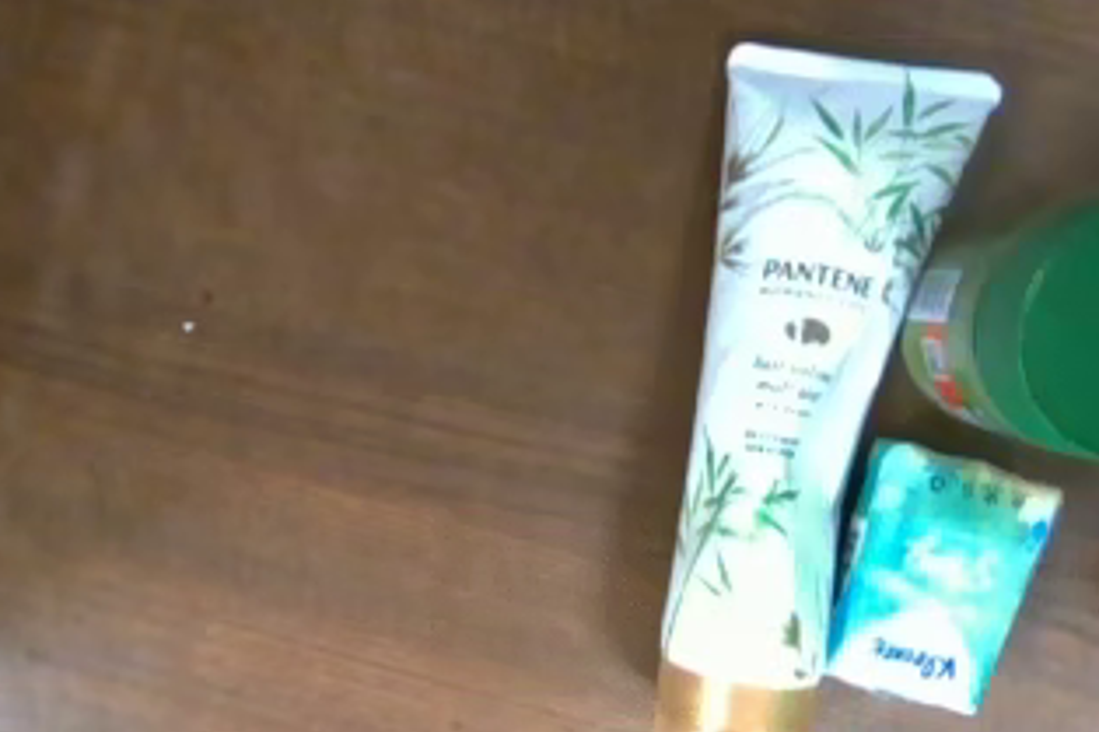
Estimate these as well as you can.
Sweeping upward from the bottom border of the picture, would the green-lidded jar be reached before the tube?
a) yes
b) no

a

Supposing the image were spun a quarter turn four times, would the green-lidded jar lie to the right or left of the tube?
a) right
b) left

a

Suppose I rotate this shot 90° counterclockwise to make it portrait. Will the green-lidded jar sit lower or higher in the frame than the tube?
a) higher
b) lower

a

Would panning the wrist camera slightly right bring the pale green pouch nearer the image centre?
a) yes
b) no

a

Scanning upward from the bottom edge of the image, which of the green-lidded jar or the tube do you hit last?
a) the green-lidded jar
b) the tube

b

